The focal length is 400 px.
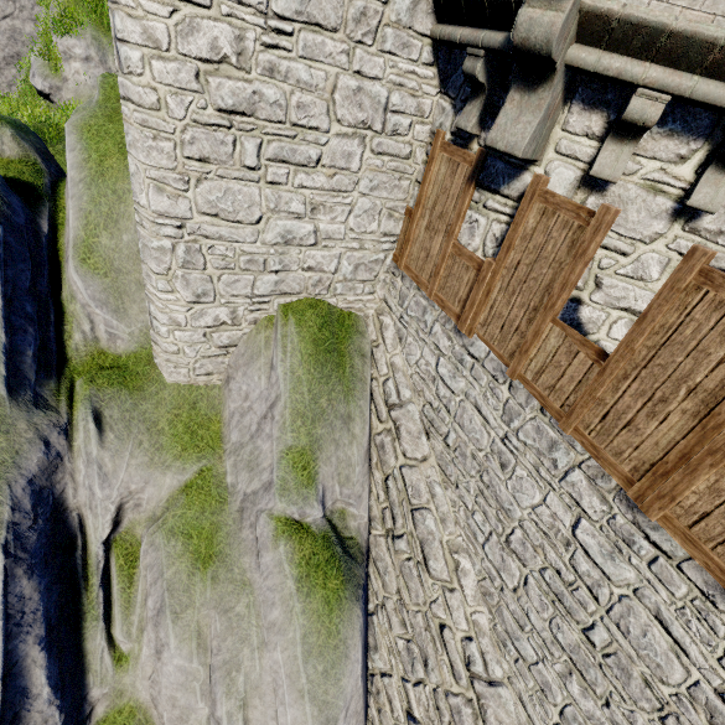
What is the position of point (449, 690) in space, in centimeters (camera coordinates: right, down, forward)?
(146, 553, 658)

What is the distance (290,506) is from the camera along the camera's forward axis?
6163 millimetres

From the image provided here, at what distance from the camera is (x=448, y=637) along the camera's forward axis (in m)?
6.51

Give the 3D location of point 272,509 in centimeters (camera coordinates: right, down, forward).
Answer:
(-141, 231, 621)

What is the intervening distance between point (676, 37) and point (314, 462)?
652cm

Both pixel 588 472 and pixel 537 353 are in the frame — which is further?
pixel 537 353

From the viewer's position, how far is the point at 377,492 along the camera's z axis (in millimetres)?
7997

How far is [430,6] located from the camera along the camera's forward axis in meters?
5.13

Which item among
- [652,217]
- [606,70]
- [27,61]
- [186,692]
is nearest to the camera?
[606,70]

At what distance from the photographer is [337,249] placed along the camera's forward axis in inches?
268

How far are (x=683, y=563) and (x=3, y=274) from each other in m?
9.35

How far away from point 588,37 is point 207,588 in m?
8.66

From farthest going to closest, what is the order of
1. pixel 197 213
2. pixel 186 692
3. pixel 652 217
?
1. pixel 186 692
2. pixel 197 213
3. pixel 652 217

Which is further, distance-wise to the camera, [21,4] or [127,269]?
[21,4]

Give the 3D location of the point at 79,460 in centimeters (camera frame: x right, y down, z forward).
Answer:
(-453, 158, 643)

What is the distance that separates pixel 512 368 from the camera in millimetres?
5076

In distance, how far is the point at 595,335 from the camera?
550 cm

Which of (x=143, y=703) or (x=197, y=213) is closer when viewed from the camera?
(x=197, y=213)

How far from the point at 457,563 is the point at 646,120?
634cm

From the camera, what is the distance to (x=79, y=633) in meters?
6.46

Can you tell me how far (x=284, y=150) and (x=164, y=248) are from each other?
2.19 metres

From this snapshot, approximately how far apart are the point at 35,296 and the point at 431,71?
7.14m

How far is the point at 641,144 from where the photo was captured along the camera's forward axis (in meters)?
4.30
